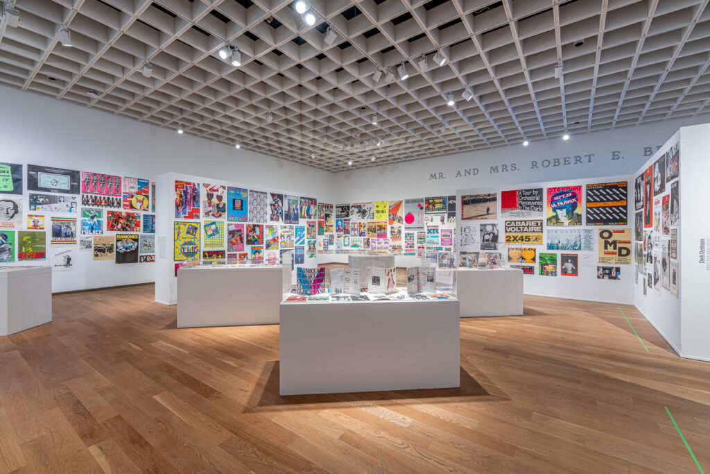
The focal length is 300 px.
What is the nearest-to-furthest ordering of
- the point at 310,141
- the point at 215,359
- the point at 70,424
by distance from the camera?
the point at 70,424
the point at 215,359
the point at 310,141

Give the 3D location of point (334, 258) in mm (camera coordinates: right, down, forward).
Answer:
(-949, 998, 13859)

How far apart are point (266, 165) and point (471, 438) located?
35.6 ft

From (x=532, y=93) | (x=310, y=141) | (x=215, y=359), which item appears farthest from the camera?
(x=310, y=141)

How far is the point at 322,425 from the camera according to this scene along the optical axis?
7.17 ft

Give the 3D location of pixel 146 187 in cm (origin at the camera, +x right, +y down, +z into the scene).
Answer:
(-565, -135, 810)

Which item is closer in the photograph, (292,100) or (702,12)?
(702,12)

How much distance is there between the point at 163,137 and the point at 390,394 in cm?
915

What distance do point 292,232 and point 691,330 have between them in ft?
23.8

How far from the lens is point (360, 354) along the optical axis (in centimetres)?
265

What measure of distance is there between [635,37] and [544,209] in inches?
136

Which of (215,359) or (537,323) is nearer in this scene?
(215,359)

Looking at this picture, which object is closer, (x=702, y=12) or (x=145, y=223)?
(x=702, y=12)

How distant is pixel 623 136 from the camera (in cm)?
812

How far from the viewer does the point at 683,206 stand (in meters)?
3.52

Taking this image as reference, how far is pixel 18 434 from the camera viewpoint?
2072mm

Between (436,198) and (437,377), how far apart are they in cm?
922

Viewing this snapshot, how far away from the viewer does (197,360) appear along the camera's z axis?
3.33 metres

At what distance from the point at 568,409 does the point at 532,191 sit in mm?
5862

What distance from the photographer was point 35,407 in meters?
2.40

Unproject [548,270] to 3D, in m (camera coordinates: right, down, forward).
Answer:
(4.48, 0.77, 6.90)

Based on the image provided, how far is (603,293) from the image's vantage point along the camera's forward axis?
251 inches

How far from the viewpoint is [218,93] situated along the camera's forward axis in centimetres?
656
